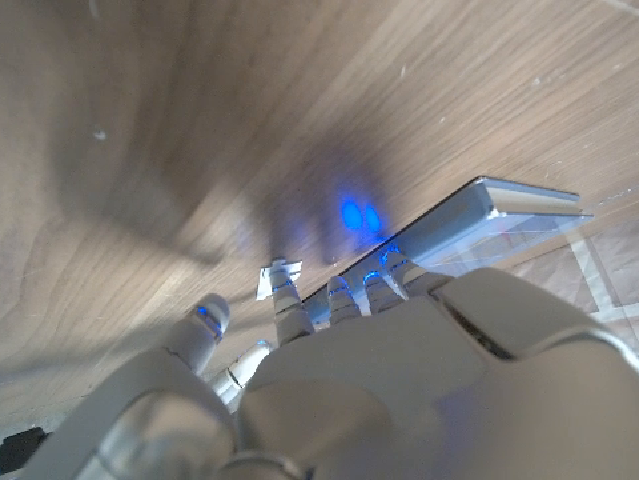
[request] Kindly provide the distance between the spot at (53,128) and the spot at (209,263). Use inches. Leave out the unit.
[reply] 4.1
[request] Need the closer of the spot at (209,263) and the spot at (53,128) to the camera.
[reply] spot at (53,128)
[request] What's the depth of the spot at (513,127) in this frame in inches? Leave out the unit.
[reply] 4.9
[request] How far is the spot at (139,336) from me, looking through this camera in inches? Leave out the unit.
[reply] 11.1
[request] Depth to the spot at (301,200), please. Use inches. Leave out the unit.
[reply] 5.4
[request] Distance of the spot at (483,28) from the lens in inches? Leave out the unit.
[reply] 3.1
